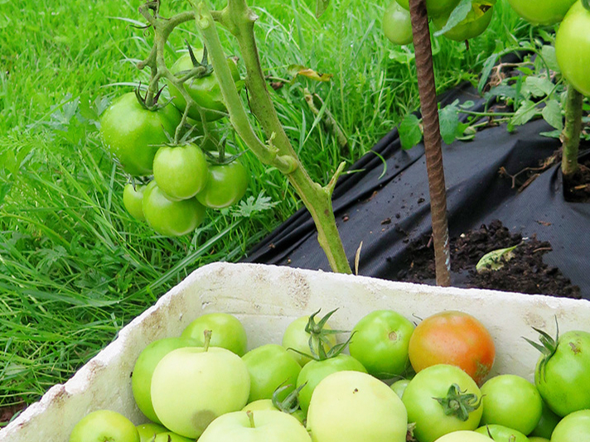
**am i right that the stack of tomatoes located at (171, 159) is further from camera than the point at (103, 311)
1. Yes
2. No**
2

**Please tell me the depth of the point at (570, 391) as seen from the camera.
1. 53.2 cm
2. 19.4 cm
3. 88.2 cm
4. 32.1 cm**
3

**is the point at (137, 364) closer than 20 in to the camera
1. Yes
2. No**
2

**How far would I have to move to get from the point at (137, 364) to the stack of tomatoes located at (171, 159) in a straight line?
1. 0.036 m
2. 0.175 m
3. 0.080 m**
2

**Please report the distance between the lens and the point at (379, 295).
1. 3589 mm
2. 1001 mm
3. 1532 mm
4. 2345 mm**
2

